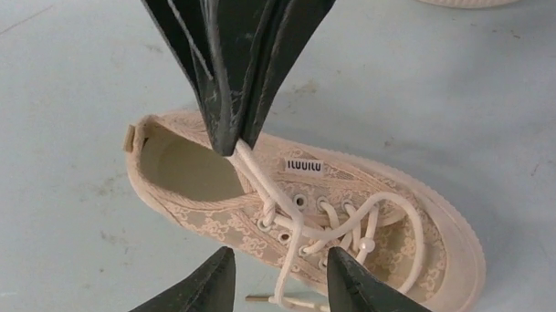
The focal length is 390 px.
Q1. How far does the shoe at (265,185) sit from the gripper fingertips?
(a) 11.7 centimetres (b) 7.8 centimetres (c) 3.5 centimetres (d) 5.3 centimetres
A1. (c) 3.5 centimetres

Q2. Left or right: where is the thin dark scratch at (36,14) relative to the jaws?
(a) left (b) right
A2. (a) left

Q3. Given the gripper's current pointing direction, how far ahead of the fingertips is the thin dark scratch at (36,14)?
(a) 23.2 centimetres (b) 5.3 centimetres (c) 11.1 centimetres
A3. (a) 23.2 centimetres

